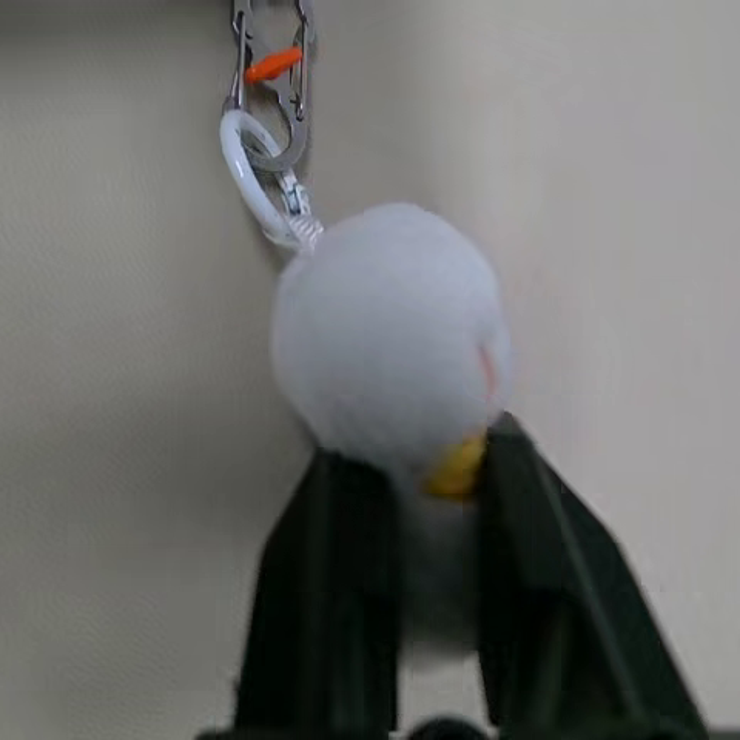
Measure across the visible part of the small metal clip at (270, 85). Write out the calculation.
True span: about 1.3 cm
Opposite edges: (231, 82), (307, 88)
Span in pixels = sqrt((307 - 231)^2 + (88 - 82)^2) = 76 px
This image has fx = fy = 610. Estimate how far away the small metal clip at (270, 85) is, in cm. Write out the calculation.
Distance from the camera = focal length * true span / span in pixels = 610 * 1.3 / 76 = 10.4 cm
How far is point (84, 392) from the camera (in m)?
0.10
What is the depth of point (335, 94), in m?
0.11
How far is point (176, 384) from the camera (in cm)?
9.9
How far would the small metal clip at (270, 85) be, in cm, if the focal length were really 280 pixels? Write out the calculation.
Distance from the camera = focal length * true span / span in pixels = 280 * 1.3 / 76 = 4.8 cm
